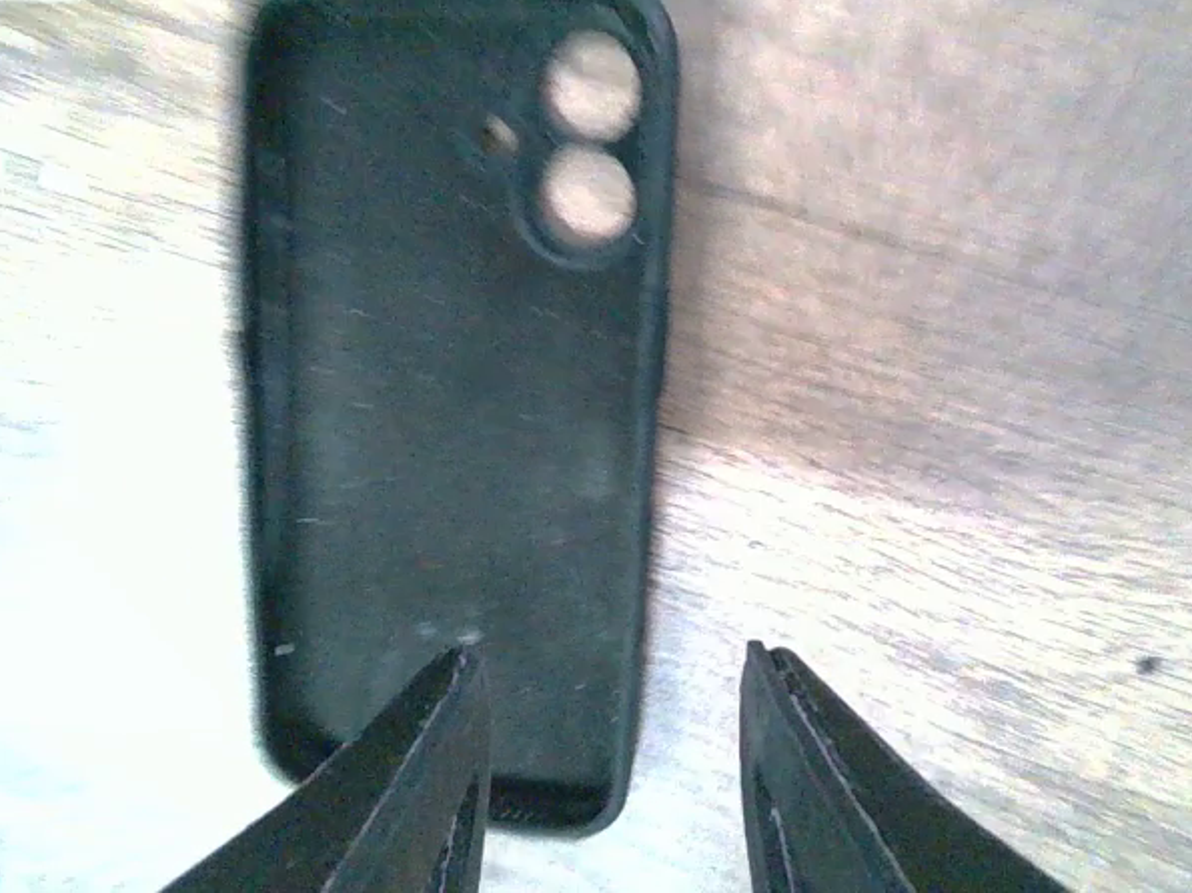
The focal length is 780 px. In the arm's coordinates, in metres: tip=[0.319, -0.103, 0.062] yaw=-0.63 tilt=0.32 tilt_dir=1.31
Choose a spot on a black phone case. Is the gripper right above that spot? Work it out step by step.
Black phone case: pixel (453, 363)
Where the gripper would land: (646, 563)
Error right in the picture ≈ -0.035 m
Error up in the picture ≈ 0.036 m
Picture right, in the arm's axes = (cos(yaw), sin(yaw)) = (cos(-0.63), sin(-0.63)) = (0.808, -0.589)
Picture up, in the arm's axes = (-sin(yaw), cos(yaw)) = (0.589, 0.808)
Move = error right · picture right + error up · picture up = -0.035 · (0.808, -0.589) + 0.036 · (0.589, 0.808) = (-0.007, 0.050) m
Target = tip + move = (0.319, -0.103) + (-0.007, 0.050) = (0.312, -0.053) m
Distance to move = √((-0.007)² + 0.050²) = 0.050 m
Lined up (within 0.02 m)? 0.050 ≥ 0.02, so no
